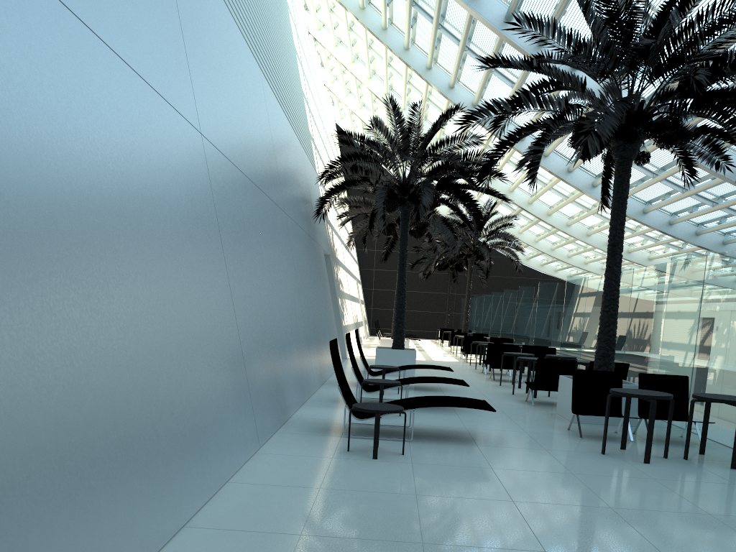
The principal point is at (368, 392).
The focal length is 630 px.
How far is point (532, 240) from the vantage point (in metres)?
32.9

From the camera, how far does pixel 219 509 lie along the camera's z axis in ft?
15.2

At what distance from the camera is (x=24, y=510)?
102 inches

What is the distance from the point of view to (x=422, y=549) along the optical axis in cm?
412

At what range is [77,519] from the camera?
9.73 feet

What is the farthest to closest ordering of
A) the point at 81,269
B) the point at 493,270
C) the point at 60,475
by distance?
the point at 493,270, the point at 81,269, the point at 60,475

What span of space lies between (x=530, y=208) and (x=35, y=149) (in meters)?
26.1

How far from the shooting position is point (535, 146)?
28.8 feet

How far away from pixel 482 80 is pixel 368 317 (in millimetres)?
22553

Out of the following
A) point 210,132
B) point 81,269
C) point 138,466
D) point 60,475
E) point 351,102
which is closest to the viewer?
point 60,475

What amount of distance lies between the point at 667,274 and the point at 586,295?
14.3 ft

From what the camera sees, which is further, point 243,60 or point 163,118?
point 243,60

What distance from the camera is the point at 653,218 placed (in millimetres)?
20912

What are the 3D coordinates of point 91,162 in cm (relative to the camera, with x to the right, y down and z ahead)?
(-164, -137, 373)

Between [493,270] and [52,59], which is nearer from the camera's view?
[52,59]

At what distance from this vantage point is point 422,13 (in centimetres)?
1766

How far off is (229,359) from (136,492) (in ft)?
8.56

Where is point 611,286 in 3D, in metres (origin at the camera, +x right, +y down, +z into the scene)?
(3.84, -1.68, 9.89)

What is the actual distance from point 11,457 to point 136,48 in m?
3.71

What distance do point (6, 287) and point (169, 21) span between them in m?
4.37

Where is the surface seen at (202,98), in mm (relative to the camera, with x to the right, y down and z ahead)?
(-1749, -3109, 6615)

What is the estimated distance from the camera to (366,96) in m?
29.6

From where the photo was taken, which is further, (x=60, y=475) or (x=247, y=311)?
(x=247, y=311)
